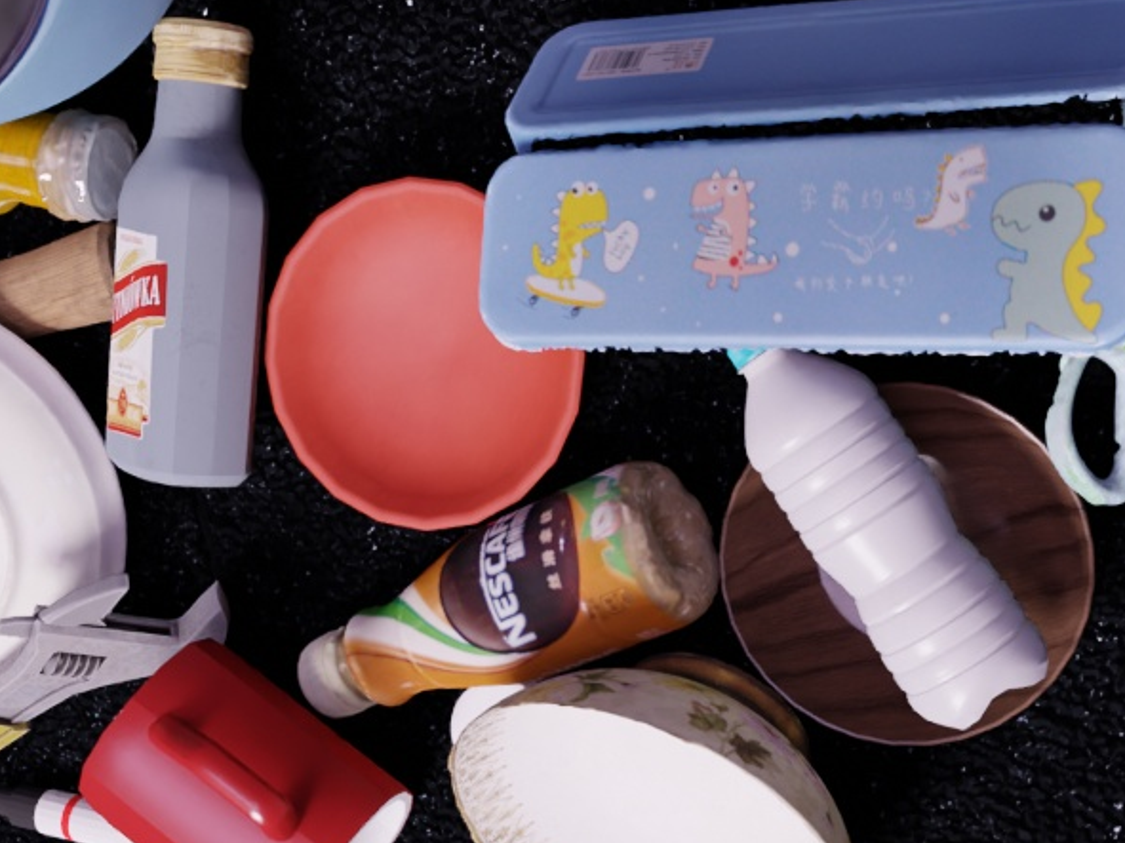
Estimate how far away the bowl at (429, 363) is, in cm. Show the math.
Edges: (424, 179), (424, 530)
True size ≈ 12.6 cm
Size in the image = 530 - 179 = 351 px
Focal length ≈ 1750 px
Distance = focal length * true size / size in the image = 1750 * 12.6 / 351 = 62.8 cm
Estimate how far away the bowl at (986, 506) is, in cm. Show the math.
Edges: (719, 562), (1096, 562)
True size ≈ 12.5 cm
Size in the image = 1096 - 719 = 377 px
Distance = focal length * true size / size in the image = 1750 * 12.5 / 377 = 58.0 cm
